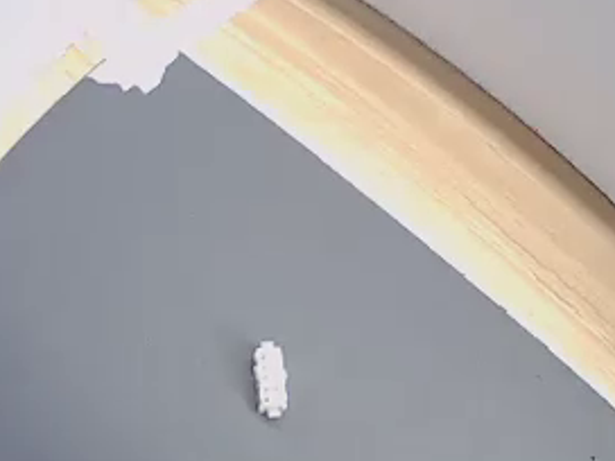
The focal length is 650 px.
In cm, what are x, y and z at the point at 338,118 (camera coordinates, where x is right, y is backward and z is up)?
(1.5, -32.4, 5.7)

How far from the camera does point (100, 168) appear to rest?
30.3 centimetres

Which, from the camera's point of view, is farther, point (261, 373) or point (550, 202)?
point (550, 202)

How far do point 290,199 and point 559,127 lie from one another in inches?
5.69

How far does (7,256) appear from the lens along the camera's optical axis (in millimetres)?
281

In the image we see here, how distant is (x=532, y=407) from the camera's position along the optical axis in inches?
10.82

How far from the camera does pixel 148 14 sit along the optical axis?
34.6cm

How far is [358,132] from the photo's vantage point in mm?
323

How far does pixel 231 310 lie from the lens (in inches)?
11.06

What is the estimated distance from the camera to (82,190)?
298 millimetres

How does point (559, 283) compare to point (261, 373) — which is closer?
point (261, 373)

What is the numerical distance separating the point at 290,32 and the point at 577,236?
193 mm

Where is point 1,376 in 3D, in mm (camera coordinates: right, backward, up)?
(-153, -258, -63)

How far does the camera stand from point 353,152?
0.318 metres

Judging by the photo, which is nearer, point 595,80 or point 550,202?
point 595,80

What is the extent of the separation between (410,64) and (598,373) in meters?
0.194

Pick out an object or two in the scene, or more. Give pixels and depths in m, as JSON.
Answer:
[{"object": "white terminal", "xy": [272, 380], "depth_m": 0.257}]

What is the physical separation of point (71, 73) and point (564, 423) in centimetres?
32.4
